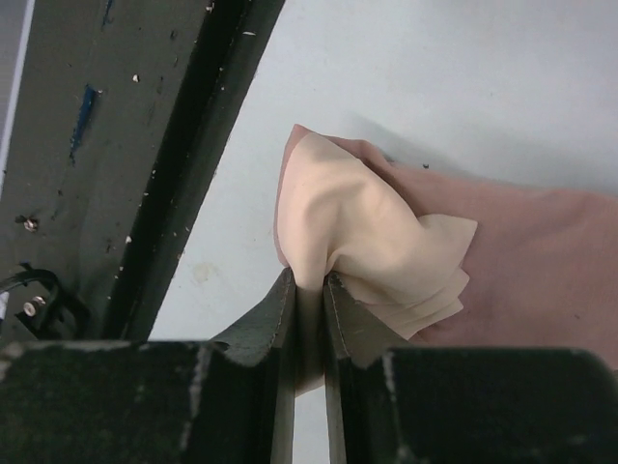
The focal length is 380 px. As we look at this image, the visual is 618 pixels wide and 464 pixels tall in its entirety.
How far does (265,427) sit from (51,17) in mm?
263

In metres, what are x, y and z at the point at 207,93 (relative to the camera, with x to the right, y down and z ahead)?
(-0.058, -0.076, 0.204)

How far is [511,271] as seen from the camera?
0.136m

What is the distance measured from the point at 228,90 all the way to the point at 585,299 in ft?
0.610

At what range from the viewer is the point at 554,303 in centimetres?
13.2

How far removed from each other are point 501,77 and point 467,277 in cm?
7.4

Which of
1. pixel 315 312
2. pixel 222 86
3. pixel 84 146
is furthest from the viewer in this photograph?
pixel 84 146

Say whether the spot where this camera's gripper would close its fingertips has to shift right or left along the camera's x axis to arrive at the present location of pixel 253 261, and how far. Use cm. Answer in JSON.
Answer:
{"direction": "left", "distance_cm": 2.9}

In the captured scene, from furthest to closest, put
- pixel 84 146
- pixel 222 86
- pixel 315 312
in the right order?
pixel 84 146 > pixel 222 86 > pixel 315 312

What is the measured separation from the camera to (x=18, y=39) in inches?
9.10

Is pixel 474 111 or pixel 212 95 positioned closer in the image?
pixel 474 111

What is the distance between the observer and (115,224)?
0.739 feet

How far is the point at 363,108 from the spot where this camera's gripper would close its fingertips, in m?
0.073

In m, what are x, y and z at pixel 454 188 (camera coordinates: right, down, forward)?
(0.051, -0.016, 0.136)

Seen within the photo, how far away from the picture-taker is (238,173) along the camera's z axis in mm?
187

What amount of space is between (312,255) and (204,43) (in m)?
0.130

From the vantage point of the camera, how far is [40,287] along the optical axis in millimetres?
264

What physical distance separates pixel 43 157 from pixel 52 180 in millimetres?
16

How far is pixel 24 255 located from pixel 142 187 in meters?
0.123

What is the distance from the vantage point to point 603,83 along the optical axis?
124 mm

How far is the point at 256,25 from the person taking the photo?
185mm

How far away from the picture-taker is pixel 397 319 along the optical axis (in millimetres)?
140

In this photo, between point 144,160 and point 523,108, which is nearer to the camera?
point 523,108

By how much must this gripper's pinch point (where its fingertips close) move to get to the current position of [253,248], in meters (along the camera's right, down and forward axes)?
(-0.029, -0.010, 0.041)

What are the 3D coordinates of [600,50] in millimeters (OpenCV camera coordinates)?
(94, -60, 123)

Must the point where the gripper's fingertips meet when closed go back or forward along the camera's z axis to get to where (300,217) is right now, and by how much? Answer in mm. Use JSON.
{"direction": "back", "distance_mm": 25}

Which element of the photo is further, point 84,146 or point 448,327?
point 84,146
